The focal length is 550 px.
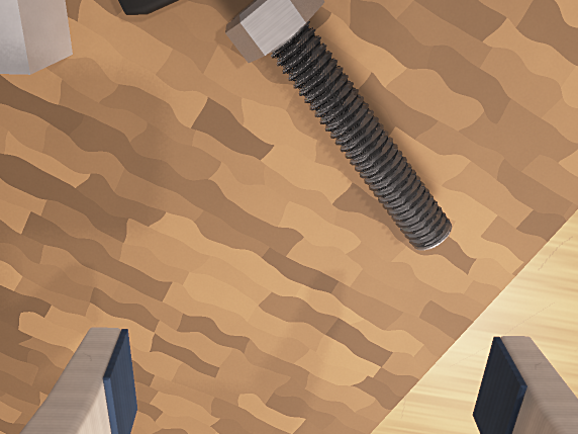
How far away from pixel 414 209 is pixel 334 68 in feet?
0.175

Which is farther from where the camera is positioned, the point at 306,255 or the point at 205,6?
the point at 306,255

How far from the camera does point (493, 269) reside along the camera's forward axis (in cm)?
21.4

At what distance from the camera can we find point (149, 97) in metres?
0.185

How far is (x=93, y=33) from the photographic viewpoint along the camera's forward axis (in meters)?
0.176

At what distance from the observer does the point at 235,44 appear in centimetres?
16.4

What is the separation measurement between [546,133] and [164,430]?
0.205 m

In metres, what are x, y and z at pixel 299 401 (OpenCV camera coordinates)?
(0.005, 0.082, 0.245)

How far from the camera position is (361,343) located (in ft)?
0.755

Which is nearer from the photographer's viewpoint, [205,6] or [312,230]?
[205,6]

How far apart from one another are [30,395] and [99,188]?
0.365 feet

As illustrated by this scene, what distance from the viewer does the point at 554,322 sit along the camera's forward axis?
0.739ft

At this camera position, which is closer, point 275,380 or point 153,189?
point 153,189

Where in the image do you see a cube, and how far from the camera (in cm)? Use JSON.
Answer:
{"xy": [9, 23], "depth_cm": 14.4}

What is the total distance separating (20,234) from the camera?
208 mm

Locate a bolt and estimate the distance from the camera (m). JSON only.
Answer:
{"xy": [336, 103], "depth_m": 0.166}

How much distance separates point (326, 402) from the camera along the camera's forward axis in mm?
245

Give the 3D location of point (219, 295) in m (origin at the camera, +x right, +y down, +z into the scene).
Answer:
(-0.028, 0.032, 0.220)
